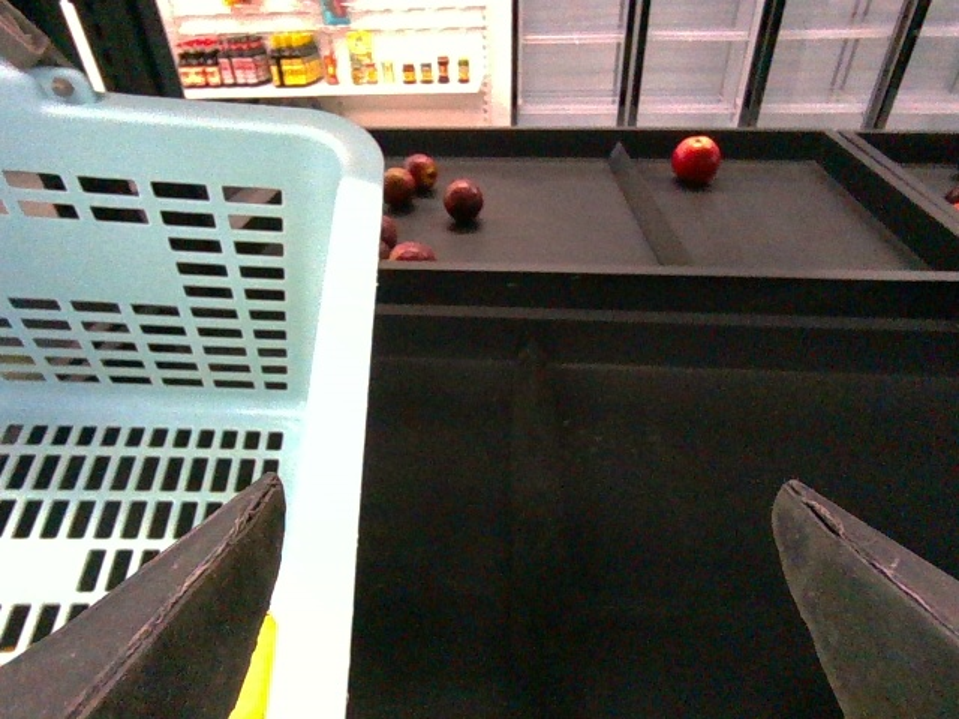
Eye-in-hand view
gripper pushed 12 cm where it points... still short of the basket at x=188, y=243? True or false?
True

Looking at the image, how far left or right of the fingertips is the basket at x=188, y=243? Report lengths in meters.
0.152 m to the left

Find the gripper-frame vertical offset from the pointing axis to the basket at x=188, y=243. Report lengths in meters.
0.024 m down

